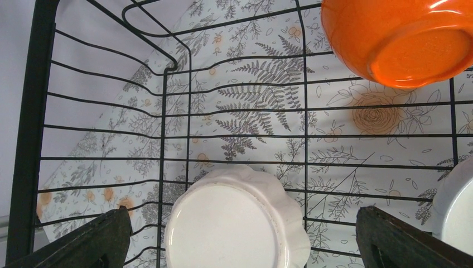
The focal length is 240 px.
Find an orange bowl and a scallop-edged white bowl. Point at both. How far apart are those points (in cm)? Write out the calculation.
Orange bowl: at (401, 40), depth ≈ 13.8 cm
Scallop-edged white bowl: at (235, 228), depth ≈ 20.4 cm
Difference in the image plane ≈ 16.5 cm
Depth difference = 20.4 - 13.8 = 6.6 cm
Total distance = √(difference in the image plane² + depth difference²) = √(16.5² + 6.6²) = 17.8 cm
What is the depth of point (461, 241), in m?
0.139
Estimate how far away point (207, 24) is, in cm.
31.3
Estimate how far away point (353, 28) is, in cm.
15.4
